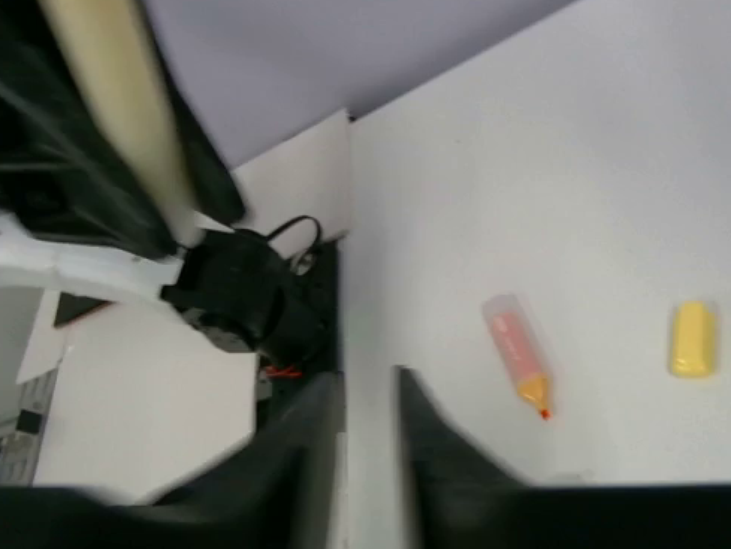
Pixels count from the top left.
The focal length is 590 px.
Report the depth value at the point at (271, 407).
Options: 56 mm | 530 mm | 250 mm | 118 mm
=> 530 mm
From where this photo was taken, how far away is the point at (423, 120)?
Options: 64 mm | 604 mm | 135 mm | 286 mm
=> 604 mm
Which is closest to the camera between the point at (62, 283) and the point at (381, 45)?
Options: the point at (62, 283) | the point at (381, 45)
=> the point at (62, 283)
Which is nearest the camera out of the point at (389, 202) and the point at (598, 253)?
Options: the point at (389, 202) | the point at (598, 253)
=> the point at (598, 253)
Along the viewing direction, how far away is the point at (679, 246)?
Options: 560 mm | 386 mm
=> 386 mm
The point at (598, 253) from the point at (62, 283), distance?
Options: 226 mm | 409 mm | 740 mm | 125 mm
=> 409 mm
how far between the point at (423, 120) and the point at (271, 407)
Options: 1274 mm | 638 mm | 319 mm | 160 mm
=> 319 mm
